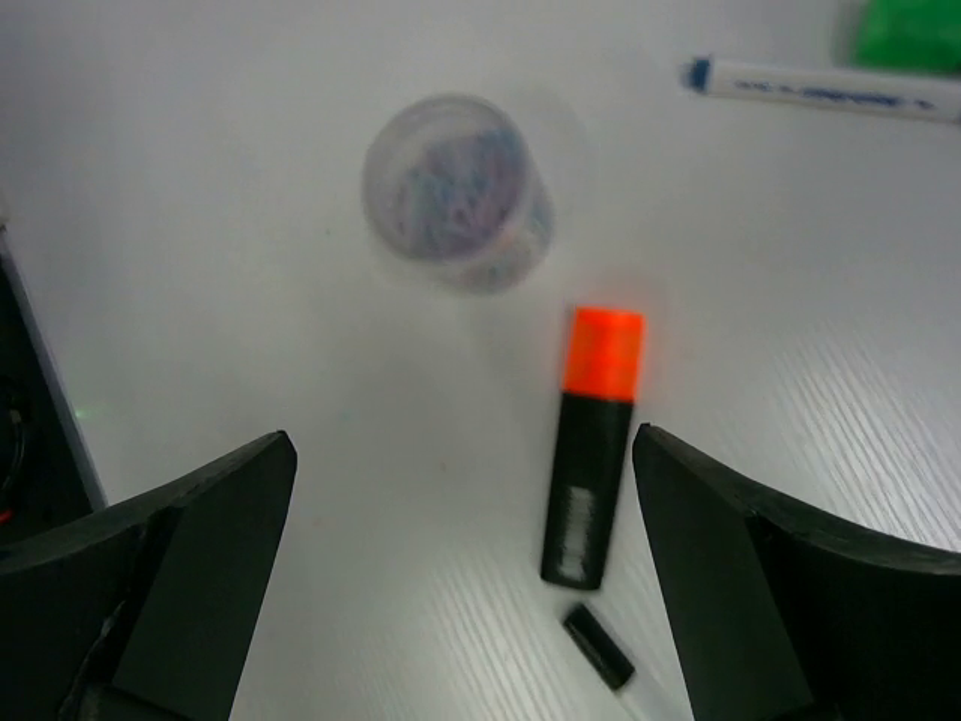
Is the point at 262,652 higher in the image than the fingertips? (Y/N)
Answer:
N
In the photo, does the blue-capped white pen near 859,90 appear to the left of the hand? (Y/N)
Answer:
N
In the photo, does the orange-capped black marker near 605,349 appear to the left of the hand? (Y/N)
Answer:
N
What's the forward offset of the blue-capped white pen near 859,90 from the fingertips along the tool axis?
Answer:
roughly 12.4 cm
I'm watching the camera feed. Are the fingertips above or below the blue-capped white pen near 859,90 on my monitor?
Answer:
below
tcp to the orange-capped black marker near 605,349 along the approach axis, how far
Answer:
roughly 6.1 cm
